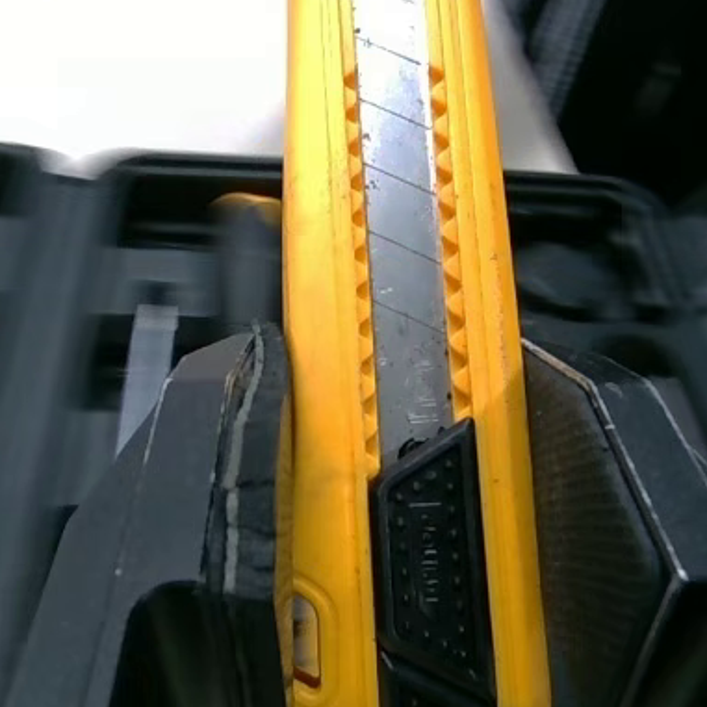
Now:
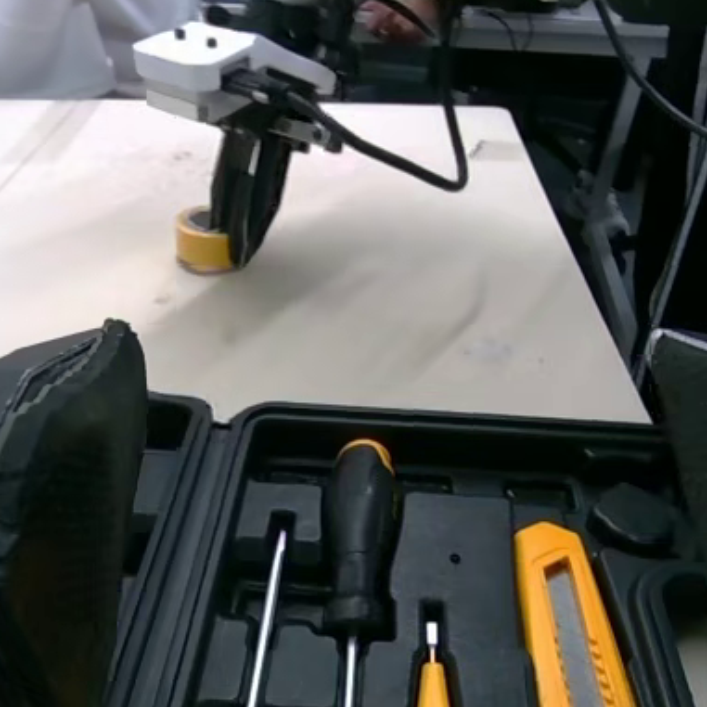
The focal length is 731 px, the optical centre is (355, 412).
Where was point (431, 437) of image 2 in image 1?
hidden
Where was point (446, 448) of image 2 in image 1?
hidden
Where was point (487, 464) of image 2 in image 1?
hidden
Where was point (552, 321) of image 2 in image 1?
hidden
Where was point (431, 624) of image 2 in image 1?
hidden
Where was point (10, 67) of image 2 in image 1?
out of view
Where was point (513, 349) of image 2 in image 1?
hidden
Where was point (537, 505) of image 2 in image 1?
hidden
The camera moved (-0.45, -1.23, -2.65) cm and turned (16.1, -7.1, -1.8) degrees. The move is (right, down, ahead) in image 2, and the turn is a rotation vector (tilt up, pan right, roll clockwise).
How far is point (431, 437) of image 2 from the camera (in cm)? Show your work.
Same point in image 1: hidden, so can't triangulate
Depth by eye ≈ 27.8 cm
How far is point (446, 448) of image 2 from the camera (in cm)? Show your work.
Same point in image 1: hidden, so can't triangulate
Depth by eye ≈ 28.0 cm
